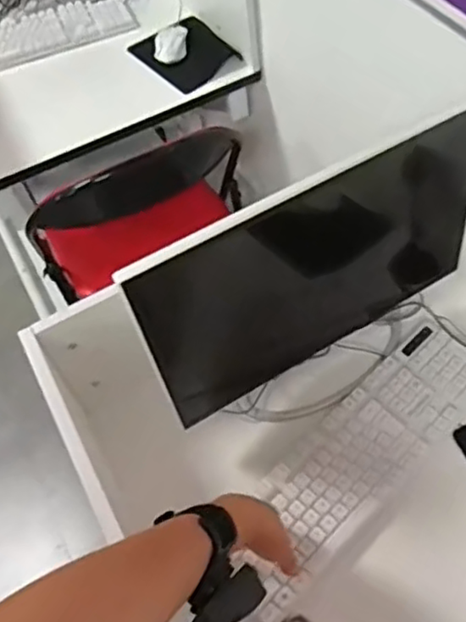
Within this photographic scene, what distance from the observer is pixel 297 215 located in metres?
1.117

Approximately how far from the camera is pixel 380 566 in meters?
0.754

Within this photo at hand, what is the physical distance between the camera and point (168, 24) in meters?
1.283

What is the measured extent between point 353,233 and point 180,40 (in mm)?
516

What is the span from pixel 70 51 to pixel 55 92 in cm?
8.9

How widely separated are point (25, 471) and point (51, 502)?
0.109 meters

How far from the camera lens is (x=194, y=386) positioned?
97.3 cm

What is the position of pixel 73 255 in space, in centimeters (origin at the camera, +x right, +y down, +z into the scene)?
(-34.4, -12.1, 142.9)

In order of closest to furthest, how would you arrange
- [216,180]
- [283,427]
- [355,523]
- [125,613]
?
[125,613] → [355,523] → [283,427] → [216,180]

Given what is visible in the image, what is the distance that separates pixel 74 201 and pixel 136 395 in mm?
388

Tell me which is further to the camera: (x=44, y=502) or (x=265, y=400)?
(x=44, y=502)

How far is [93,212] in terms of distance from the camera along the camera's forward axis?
1148mm

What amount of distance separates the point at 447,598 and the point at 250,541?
0.975 ft

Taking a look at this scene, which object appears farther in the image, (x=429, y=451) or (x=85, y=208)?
(x=85, y=208)

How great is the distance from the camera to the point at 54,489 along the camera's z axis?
1547 millimetres

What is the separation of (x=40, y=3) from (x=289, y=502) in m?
1.122

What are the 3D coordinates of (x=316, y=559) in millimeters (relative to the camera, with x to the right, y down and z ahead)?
(96, 284, 745)

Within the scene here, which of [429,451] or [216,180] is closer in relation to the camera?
[429,451]

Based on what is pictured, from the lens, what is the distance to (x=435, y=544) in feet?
2.490

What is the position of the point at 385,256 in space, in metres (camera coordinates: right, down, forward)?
(0.234, -0.084, 0.975)

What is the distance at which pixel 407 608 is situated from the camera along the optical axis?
73.3 centimetres

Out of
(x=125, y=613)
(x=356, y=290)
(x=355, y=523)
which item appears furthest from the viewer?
(x=356, y=290)

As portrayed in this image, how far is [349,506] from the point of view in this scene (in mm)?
770
